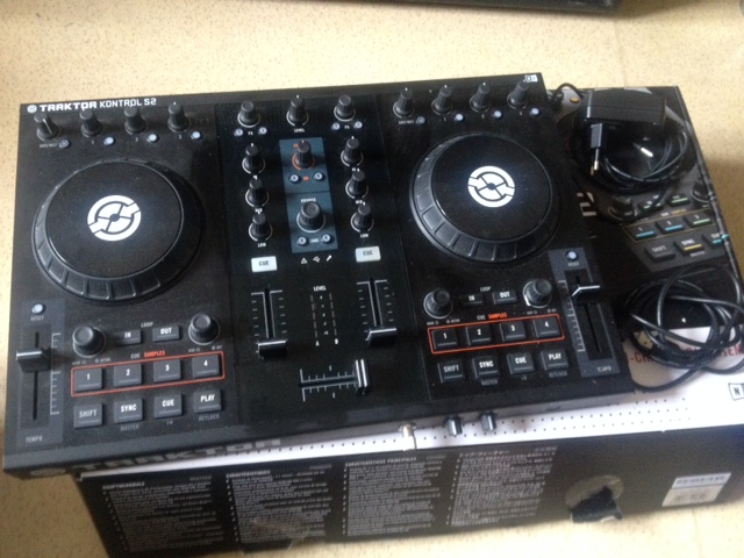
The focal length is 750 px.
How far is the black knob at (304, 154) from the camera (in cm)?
61.2
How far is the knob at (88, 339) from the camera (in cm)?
53.4
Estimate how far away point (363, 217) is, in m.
0.586
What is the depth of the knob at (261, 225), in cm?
58.2
